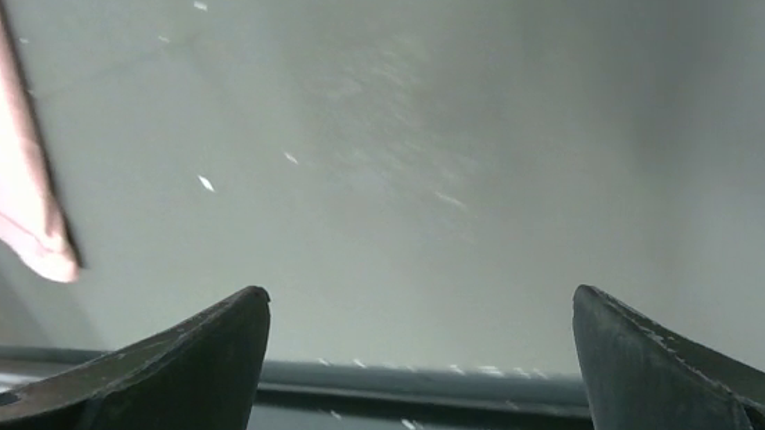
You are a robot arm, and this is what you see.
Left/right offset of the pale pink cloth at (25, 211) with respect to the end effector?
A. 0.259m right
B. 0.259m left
B
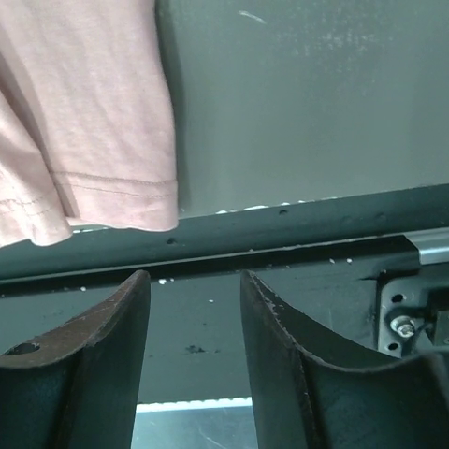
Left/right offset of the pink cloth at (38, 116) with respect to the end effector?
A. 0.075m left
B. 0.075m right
A
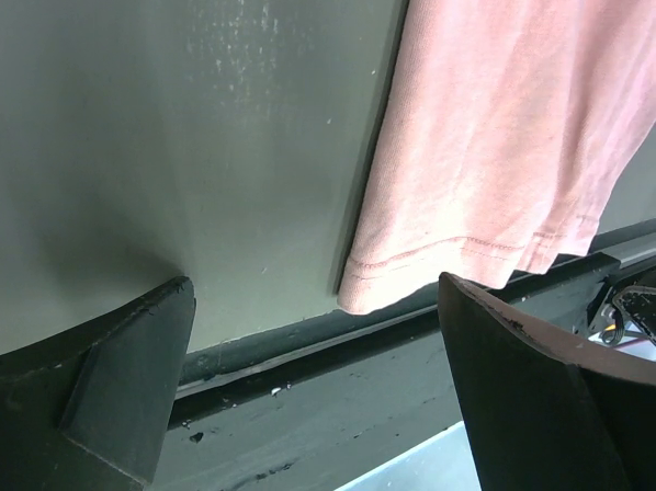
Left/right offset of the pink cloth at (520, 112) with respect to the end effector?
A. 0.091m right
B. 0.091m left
A
